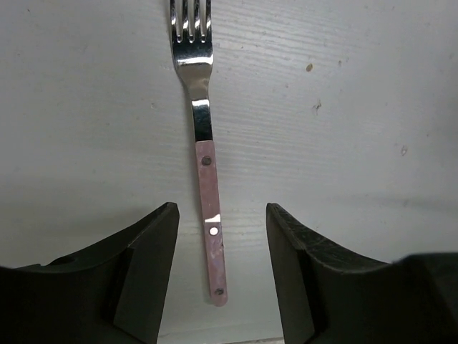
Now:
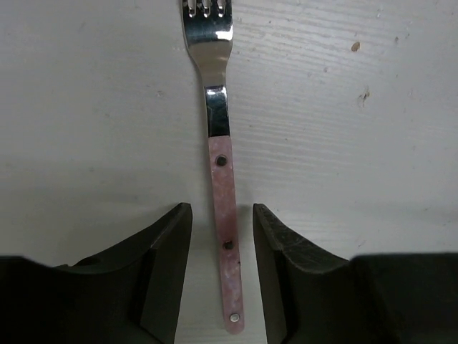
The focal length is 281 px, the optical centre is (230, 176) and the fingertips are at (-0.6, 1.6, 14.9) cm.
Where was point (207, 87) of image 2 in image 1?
[194, 100]
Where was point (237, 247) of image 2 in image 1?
[221, 232]
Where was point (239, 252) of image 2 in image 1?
[222, 236]
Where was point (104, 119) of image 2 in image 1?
[103, 127]
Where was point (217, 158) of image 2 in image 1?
[203, 159]
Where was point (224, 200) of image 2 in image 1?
[209, 193]
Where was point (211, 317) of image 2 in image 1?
[197, 292]
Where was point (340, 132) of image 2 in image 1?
[300, 135]
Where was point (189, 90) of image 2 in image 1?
[178, 103]
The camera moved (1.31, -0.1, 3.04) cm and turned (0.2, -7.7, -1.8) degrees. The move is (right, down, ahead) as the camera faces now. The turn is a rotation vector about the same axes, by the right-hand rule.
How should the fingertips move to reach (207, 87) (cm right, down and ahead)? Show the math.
Match in image 1: (194, 100)
Lens distortion: small
Without the rotation = (194, 100) rotated by (-0.2, 7.7, 1.8) degrees = (234, 101)
Parallax in x = 234 − 207 = 27 px
Pixels from centre = 234 − 230 = 4 px
Depth = (focal length × move right − pixels from centre × move ahead) / parallax = (281 × 1.31 − 4 × 3.04) / 27 = (368.11 − 12.16) / 27 = 355.95 / 27 = 13.2 cm
Right of the camera = (x − centre x) × depth / focal length = (207 − 230) × 13.2 / 281 = -1.1 cm
Down from the camera = (y − centre y) × depth / focal length = (87 − 176) × 13.2 / 281 = -4.2 cm
Offset = (right, down, depth) − fingertips = (-1.1, -4.2, 13.2) − (-0.6, 1.6, 14.9) = (-0.5, -5.8, -1.7) cm
Is that point where the fingertips would close? no
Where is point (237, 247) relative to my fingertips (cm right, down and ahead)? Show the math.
Match in image 1: (221, 232)
Lens distortion: small
Without the rotation = (221, 232) rotated by (-0.2, 7.7, 1.8) degrees = (257, 234)
Parallax in x = 257 − 237 = 20 px
Pixels from centre = 257 − 230 = 27 px
Depth = (focal length × move right − pixels from centre × move ahead) / parallax = (281 × 1.31 − 27 × 3.04) / 20 = (368.11 − 82.08) / 20 = 286.03 / 20 = 14.3 cm
Right of the camera = (x − centre x) × depth / focal length = (237 − 230) × 14.3 / 281 = 0.4 cm
Down from the camera = (y − centre y) × depth / focal length = (247 − 176) × 14.3 / 281 = 3.6 cm
Offset = (right, down, depth) − fingertips = (0.4, 3.6, 14.3) − (-0.6, 1.6, 14.9) = (1.0, 2.0, -0.6) cm
Is that point where the fingertips would close? yes
